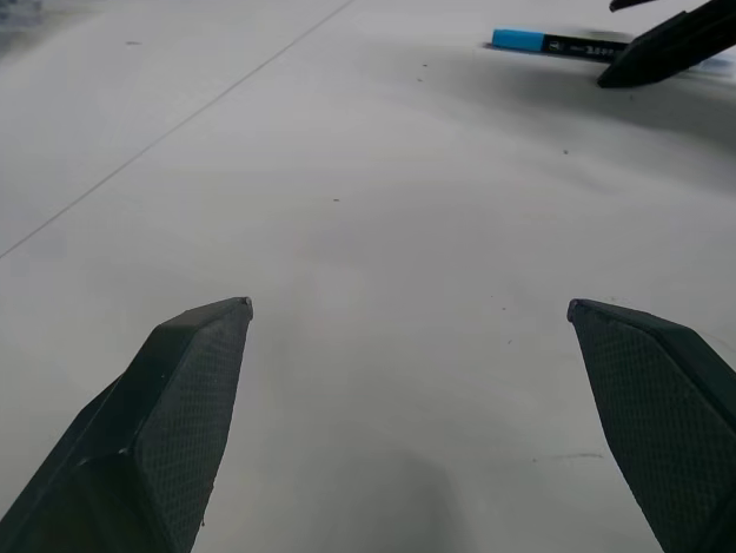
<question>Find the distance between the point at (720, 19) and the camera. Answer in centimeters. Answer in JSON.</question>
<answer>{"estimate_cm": 23.0}</answer>
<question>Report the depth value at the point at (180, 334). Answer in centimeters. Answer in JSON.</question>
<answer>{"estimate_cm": 7.3}</answer>
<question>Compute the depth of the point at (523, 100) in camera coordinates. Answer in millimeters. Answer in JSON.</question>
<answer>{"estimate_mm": 275}</answer>
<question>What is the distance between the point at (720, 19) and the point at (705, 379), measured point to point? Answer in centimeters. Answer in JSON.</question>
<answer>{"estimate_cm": 25.4}</answer>
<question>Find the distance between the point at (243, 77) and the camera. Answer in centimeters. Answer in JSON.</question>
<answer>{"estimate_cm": 31.8}</answer>
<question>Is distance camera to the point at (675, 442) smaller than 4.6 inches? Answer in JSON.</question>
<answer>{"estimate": true}</answer>
